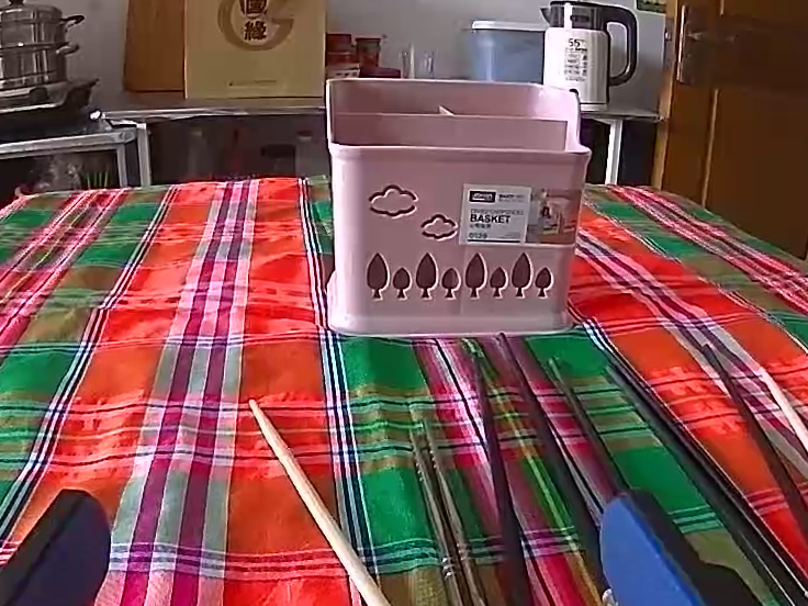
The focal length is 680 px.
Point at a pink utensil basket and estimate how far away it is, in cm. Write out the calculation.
Pixel: (455, 212)
Edge pixels: (333, 207), (580, 207)
Size in pixels = 580 - 333 = 247 px
Physical size ≈ 14.1 cm
Depth = focal length · physical size / size in pixels = 680 · 14.1 / 247 = 38.8 cm
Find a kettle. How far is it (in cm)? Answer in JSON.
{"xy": [592, 53], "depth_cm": 130.0}
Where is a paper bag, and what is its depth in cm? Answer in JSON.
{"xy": [257, 25], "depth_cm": 137.4}
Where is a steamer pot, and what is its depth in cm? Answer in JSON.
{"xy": [21, 47], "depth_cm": 126.5}
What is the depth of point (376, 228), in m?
0.370
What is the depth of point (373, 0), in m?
1.634
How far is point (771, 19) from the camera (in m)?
1.352
